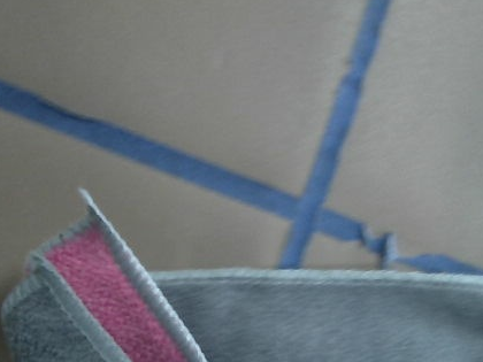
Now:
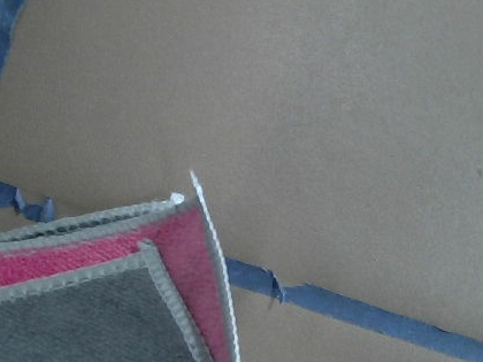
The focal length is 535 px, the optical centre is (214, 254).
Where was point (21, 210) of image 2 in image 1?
[366, 244]
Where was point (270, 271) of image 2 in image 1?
out of view
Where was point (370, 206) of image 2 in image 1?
out of view
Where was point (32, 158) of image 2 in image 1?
[375, 197]
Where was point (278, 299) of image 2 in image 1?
out of view
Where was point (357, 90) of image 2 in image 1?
out of view
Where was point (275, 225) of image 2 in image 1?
out of view
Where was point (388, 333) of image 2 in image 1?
out of view
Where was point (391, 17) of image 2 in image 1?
out of view
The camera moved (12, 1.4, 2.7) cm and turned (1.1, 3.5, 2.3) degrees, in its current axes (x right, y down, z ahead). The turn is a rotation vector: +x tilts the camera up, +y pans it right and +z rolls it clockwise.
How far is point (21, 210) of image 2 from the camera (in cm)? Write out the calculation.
Match in image 1: (366, 244)
Lens distortion: small
Without the rotation = (366, 244) rotated by (-1.1, -3.5, -2.3) degrees = (331, 249)
Shift in x = 331 - 21 = 310 px
Pixels from centre = 331 - 214 = 117 px
Depth = (focal length * move right - pixels from centre * move ahead) / shift = (535 * 12 - 117 * 2.7) / 310 = (6420 - 315.9) / 310 = 6104.1 / 310 = 19.7 cm
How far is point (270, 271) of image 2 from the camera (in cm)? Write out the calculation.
Match in image 1: out of view, so can't triangulate
Estimated depth: about 22.1 cm
